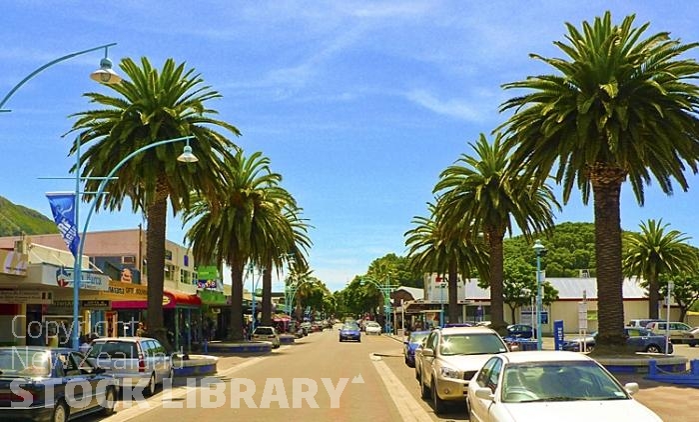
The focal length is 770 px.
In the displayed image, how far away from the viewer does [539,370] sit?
991 centimetres

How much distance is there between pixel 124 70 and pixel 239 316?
22.6 meters

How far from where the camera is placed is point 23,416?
12.6m

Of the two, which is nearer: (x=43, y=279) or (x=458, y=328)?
(x=458, y=328)

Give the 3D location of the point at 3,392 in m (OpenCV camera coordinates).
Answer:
(-5.65, 2.96, 12.53)

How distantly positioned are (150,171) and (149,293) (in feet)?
16.1

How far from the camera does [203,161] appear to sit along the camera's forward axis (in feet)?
99.5

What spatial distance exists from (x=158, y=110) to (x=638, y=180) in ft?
59.0

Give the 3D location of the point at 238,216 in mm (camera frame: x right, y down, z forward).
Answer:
(-6850, 338, 47219)

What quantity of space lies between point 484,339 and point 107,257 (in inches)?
1592

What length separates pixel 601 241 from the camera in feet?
87.5

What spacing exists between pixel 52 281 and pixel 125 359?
1042cm

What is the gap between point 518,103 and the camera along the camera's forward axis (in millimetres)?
27750

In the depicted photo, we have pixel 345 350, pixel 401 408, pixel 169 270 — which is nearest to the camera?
pixel 401 408

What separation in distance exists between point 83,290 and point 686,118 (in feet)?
79.8

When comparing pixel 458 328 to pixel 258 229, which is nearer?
pixel 458 328

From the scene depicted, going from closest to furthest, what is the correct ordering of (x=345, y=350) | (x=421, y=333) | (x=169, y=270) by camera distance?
(x=421, y=333)
(x=345, y=350)
(x=169, y=270)

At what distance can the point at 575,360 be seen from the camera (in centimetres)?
1004

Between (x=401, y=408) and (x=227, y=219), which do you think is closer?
(x=401, y=408)

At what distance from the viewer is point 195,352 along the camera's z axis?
4788cm

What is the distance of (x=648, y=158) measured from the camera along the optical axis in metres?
25.8

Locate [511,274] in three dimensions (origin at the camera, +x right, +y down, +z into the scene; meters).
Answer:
(15.54, 6.07, 73.50)

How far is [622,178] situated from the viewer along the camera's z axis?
26750mm
